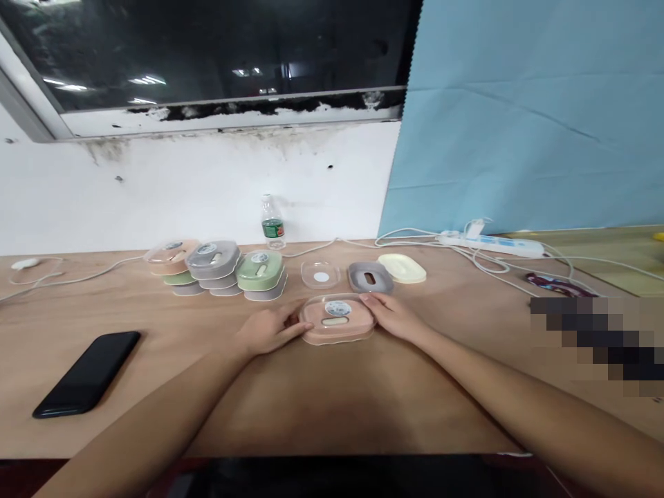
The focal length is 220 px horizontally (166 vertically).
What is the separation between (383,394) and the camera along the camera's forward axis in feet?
1.00

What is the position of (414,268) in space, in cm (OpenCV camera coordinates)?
(20.0, 6.4, 58.9)

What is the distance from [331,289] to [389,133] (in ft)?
1.72

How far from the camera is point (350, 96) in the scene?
0.54m

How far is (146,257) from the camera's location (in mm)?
431

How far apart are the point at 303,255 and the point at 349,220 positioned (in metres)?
0.22

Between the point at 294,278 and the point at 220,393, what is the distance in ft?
1.05

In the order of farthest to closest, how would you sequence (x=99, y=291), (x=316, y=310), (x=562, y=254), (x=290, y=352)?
(x=562, y=254), (x=99, y=291), (x=316, y=310), (x=290, y=352)

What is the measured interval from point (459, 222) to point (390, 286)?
456 mm

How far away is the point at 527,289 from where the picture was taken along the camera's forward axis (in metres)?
0.54

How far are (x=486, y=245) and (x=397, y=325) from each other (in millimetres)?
513

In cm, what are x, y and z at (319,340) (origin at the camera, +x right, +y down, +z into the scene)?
(-2.3, 20.7, 37.5)

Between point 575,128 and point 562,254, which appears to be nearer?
point 575,128

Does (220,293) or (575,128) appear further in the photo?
(575,128)

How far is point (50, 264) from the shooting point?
0.63m

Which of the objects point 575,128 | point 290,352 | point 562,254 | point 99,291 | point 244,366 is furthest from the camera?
point 562,254

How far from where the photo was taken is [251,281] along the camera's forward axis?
0.46 m

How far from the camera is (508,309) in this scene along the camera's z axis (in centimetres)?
48.7

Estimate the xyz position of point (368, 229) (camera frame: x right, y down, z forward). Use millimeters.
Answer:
(113, -87, 751)

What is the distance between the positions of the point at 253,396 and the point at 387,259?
1.585ft

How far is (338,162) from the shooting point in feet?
1.98

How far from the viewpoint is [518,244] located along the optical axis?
716 millimetres

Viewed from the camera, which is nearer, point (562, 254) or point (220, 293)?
point (220, 293)
